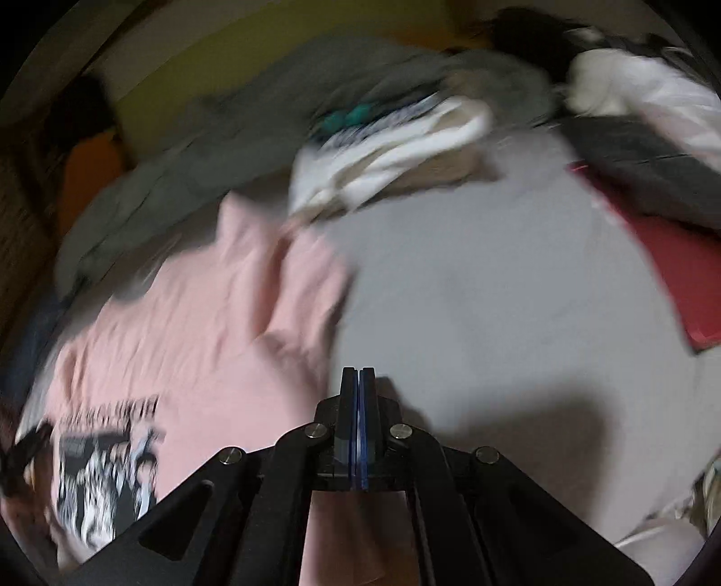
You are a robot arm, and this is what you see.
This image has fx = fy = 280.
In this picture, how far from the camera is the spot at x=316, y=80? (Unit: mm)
Roughly 533 mm from the viewpoint.

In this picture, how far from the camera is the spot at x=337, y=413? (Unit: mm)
Roughly 93 mm from the viewpoint.

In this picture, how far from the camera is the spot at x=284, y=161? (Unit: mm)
Roughly 442 mm from the viewpoint.

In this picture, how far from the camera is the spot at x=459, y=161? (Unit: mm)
Roughly 238 mm from the viewpoint.

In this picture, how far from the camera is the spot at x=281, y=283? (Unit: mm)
Roughly 192 mm from the viewpoint.

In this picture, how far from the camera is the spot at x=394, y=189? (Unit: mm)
Roughly 254 mm from the viewpoint.

